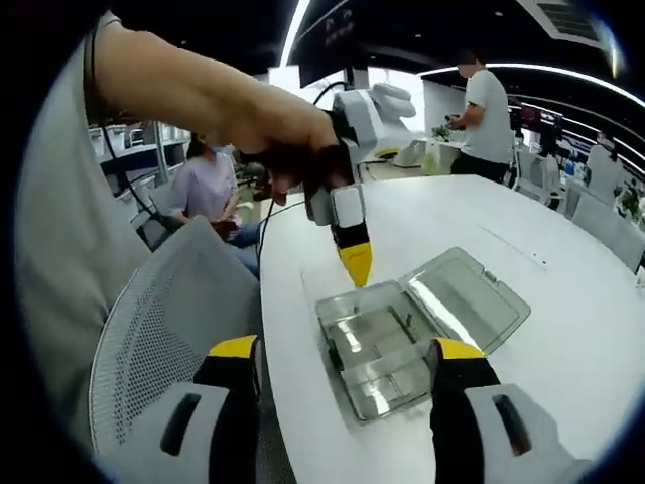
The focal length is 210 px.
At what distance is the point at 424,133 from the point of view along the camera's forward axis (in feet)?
13.22

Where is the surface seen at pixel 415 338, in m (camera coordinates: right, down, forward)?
(0.102, 0.123, 0.249)

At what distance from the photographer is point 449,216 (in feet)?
1.88

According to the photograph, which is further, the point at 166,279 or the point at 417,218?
the point at 417,218

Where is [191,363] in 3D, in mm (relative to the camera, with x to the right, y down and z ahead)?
(-160, 129, 163)

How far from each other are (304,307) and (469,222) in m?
0.51

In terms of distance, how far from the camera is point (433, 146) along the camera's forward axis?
3.27 m

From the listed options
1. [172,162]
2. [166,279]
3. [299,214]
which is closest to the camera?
[166,279]

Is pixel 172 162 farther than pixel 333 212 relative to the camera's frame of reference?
Yes

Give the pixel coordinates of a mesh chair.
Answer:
[161,334]

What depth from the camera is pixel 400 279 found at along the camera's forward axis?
296mm

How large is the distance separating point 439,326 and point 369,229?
335 millimetres

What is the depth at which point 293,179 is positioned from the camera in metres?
0.19

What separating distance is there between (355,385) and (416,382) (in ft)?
0.24

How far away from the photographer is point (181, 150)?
83.37 inches

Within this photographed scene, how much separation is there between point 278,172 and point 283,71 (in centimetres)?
400.4

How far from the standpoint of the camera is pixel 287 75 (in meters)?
2.76

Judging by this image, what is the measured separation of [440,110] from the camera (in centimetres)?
373.8
